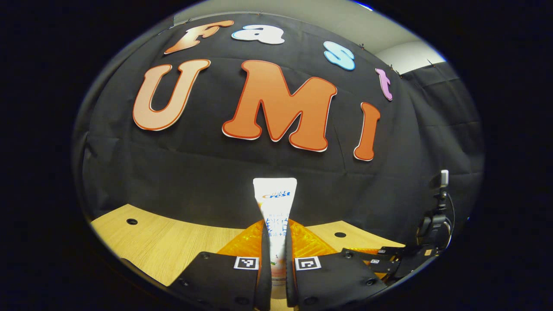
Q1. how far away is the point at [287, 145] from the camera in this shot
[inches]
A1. 18.0

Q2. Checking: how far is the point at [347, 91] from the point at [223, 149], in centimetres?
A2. 57.4

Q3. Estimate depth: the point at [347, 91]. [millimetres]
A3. 491

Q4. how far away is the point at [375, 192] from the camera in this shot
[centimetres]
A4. 63.8

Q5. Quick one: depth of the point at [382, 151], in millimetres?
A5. 612

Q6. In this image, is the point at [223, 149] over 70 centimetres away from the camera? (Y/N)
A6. N

